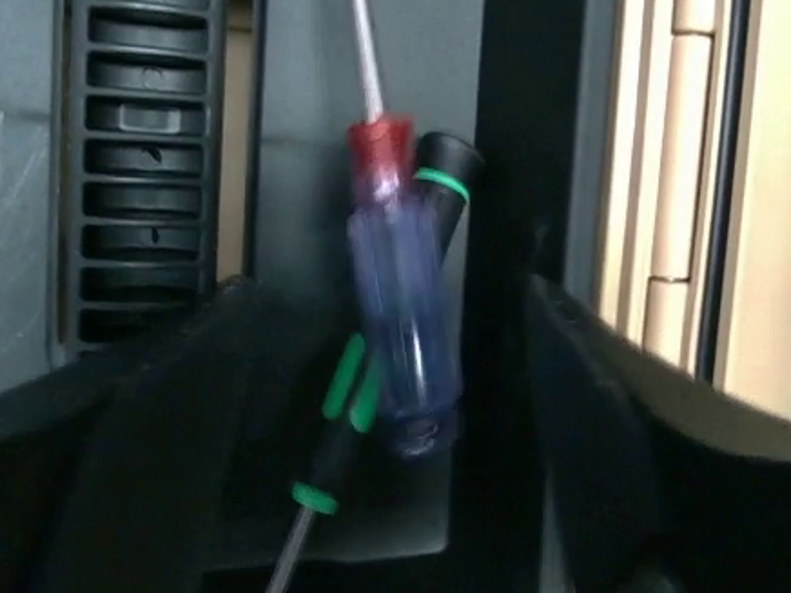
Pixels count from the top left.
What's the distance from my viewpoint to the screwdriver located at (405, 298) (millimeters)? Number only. 154
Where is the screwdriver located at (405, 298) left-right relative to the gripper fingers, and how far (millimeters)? 3 right
